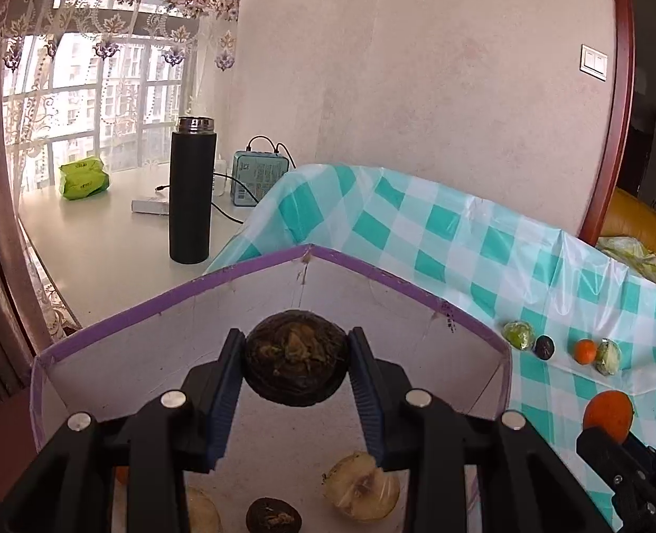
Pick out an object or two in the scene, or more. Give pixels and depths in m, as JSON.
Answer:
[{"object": "black flask", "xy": [192, 190], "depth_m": 0.419}, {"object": "dark brown wrinkled fruit", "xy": [297, 365], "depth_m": 0.105}, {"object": "small dark fruit", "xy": [274, 522], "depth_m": 0.178}, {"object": "purple box", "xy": [246, 275], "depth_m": 0.311}, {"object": "green packet", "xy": [84, 180], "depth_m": 0.607}]

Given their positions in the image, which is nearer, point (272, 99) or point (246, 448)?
point (246, 448)

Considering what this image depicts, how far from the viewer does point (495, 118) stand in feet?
2.57

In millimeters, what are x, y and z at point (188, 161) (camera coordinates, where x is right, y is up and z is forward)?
(-186, 142, 396)

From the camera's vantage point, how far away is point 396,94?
2.974 feet

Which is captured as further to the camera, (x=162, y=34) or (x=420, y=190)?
(x=162, y=34)

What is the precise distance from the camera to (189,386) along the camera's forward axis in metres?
0.08

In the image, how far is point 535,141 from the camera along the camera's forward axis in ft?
2.44

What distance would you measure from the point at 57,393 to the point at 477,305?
1.815 ft

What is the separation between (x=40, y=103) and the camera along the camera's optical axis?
20.79 inches

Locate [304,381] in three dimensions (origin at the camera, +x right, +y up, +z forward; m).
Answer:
(-0.007, -0.039, 0.105)

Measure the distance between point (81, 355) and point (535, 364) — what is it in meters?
0.56

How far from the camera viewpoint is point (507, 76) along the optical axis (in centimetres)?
71.7

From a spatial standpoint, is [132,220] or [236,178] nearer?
[132,220]

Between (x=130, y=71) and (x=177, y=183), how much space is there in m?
0.74

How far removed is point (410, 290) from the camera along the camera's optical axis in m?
0.32

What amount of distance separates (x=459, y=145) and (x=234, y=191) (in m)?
0.66

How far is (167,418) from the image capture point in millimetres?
66
